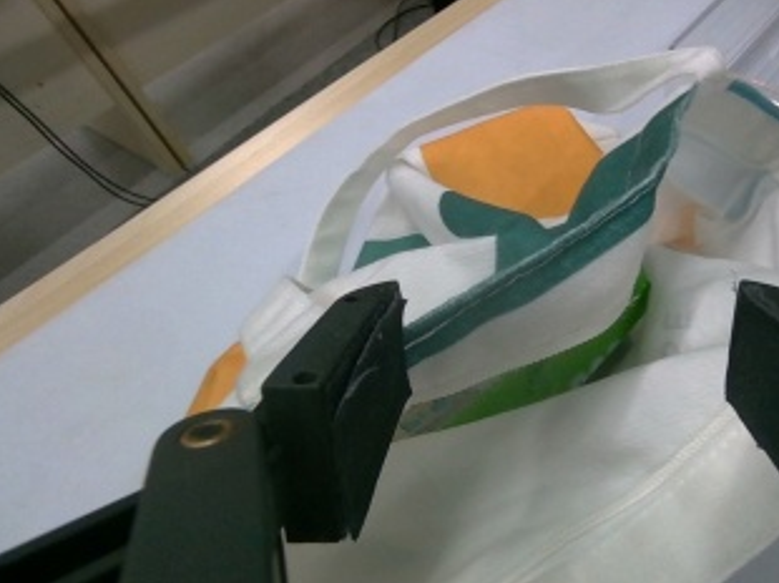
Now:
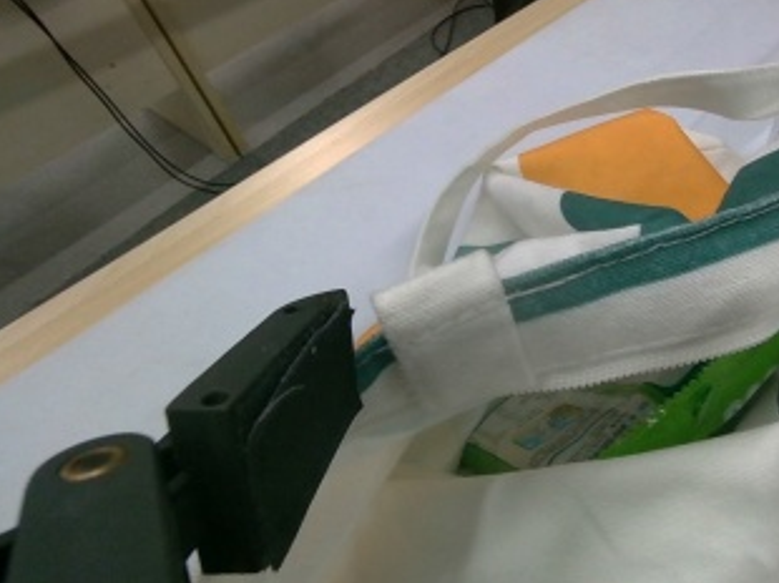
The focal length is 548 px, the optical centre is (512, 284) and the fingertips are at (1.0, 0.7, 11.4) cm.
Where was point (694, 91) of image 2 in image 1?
[557, 88]
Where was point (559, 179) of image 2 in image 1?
[449, 176]
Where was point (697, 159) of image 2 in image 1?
[590, 150]
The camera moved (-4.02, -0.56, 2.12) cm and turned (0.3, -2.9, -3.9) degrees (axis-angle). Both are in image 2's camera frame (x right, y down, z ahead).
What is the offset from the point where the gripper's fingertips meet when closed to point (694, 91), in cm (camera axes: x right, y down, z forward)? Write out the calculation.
In image 1: (557, 88)
Lens distortion: small
With the camera's turn undone = (557, 88) rotated by (-0.3, 2.9, 3.9) degrees = (598, 95)
Parallax in x = 598 − 694 = -96 px
Pixels from centre = 598 − 512 = 86 px
Depth = (focal length × move right − pixels from centre × move ahead) / parallax = (548 × (-4.02) − 86 × 2.12) / (-96) = (-2202.96 − 182.32) / (-96) = -2385.28 / (-96) = 24.8 cm
Right of the camera = (x − centre x) × depth / focal length = (694 − 512) × 24.8 / 548 = 8.2 cm
Down from the camera = (y − centre y) × depth / focal length = (91 − 284) × 24.8 / 548 = -8.7 cm
From the fingertips = (right, down, depth) − fingertips = (8.2, -8.7, 24.8) − (1.0, 0.7, 11.4) = (7.2, -9.4, 13.4) cm
Between the fingers? no
